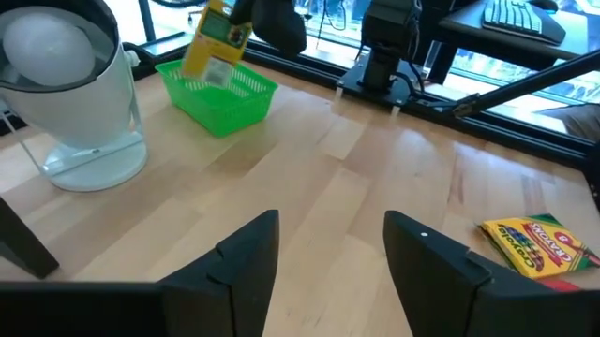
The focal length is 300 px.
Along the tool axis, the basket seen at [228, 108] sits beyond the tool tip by 300 mm.
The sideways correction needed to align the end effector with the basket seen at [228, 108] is 108 mm to the left.
